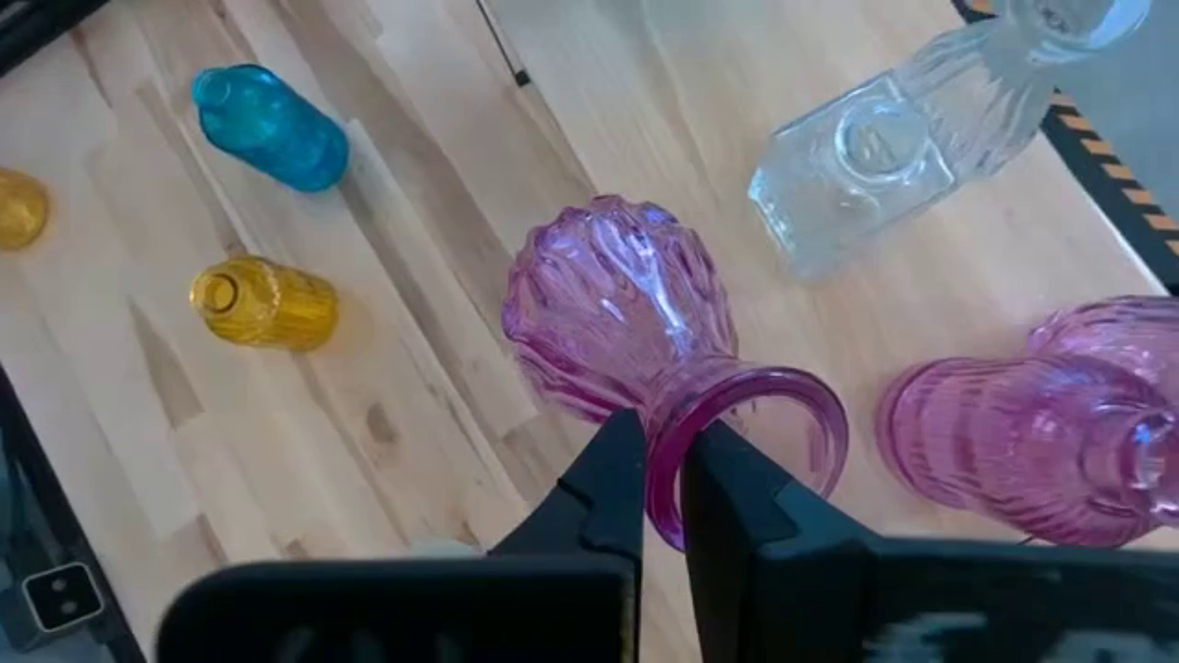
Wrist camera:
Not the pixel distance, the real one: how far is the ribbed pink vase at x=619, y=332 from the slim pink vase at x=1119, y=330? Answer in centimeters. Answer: 21.3 centimeters
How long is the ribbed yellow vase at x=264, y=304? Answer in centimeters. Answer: 9.7 centimeters
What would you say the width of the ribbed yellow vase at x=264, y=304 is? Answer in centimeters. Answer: 5.7 centimeters
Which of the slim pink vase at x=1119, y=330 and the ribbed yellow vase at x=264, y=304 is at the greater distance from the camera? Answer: The ribbed yellow vase
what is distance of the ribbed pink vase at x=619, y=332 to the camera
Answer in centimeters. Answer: 12.8 centimeters
